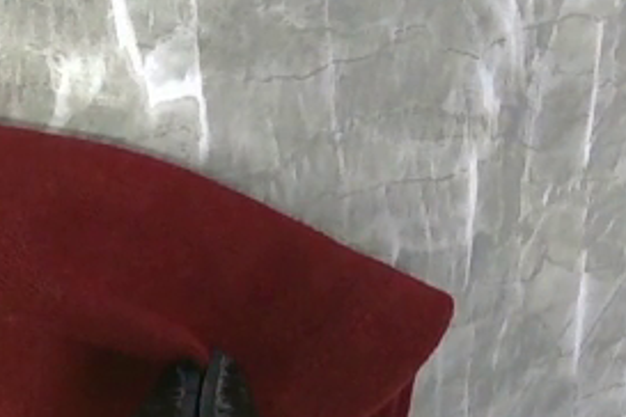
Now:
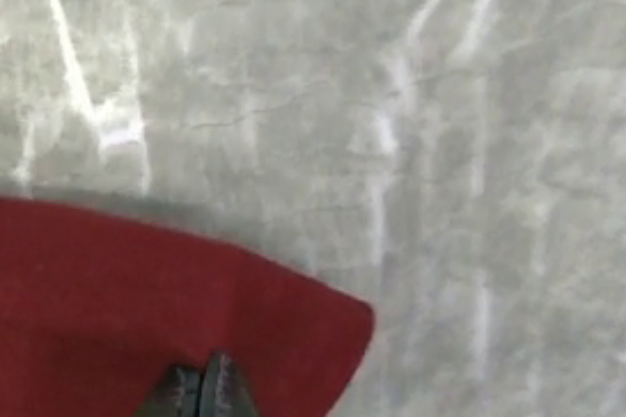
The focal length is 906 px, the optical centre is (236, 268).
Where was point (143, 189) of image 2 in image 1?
[200, 153]
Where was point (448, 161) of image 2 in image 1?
[555, 124]
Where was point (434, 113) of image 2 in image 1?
[543, 66]
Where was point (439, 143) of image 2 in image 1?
[546, 102]
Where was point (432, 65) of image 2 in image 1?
[545, 7]
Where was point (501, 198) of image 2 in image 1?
[610, 168]
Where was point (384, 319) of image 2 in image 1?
[471, 309]
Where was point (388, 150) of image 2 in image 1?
[489, 109]
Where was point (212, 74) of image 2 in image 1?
[287, 14]
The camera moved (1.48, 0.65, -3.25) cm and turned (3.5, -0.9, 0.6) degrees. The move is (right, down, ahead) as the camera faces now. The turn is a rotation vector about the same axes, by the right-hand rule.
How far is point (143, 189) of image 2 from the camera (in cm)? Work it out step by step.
In image 1: (200, 153)
Lens distortion: small
Corrected for the turn = (200, 153) rotated by (-3.5, 0.9, -0.6) degrees = (214, 209)
Shift in x = 214 - 143 = 71 px
Pixels from centre = 214 - 236 = -22 px
Depth = (focal length · move right - pixels from centre · move ahead) / shift = (906 · 1.48 - (-22) · (-3.25)) / 71 = (1340.88 - 71.5) / 71 = 1269.38 / 71 = 17.9 cm
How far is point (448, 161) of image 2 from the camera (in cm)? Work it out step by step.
In image 1: (555, 124)
Lens distortion: small
Corrected for the turn = (555, 124) rotated by (-3.5, 0.9, -0.6) degrees = (567, 176)
Shift in x = 567 - 448 = 119 px
Pixels from centre = 567 - 236 = 331 px
Depth = (focal length · move right - pixels from centre · move ahead) / shift = (906 · 1.48 - 331 · (-3.25)) / 119 = (1340.88 - (-1075.75)) / 119 = 2416.63 / 119 = 20.3 cm
